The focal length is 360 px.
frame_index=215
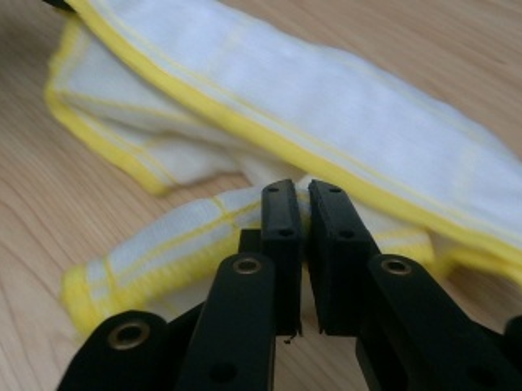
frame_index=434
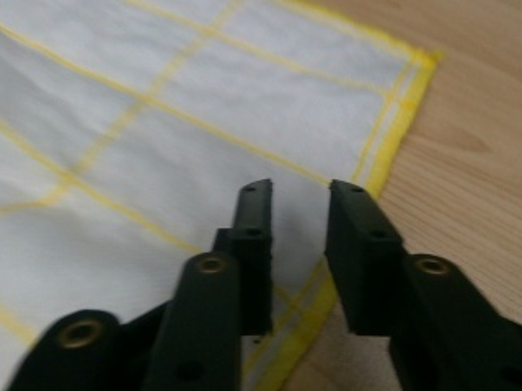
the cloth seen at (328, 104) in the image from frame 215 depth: 11 cm
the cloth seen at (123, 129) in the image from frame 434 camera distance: 13 cm
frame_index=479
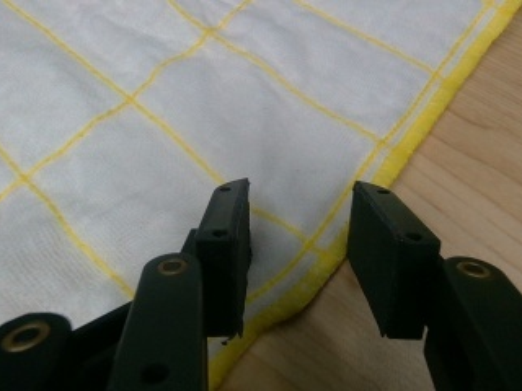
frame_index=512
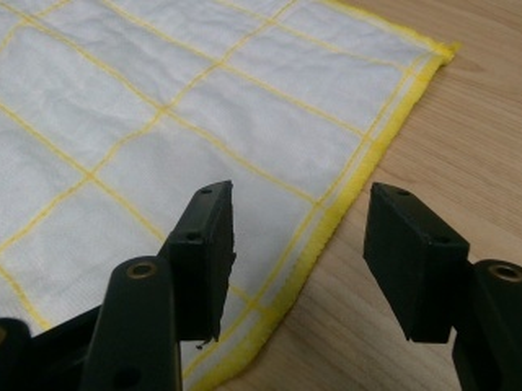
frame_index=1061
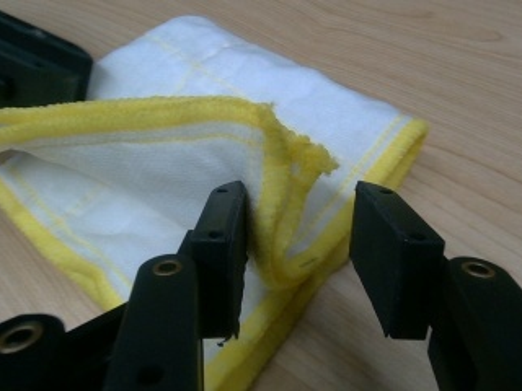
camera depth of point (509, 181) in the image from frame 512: 15 cm
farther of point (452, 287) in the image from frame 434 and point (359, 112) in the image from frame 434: point (359, 112) in the image from frame 434
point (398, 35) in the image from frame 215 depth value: 23 cm
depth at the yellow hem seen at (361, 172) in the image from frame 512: 16 cm
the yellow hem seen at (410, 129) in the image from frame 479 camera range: 13 cm
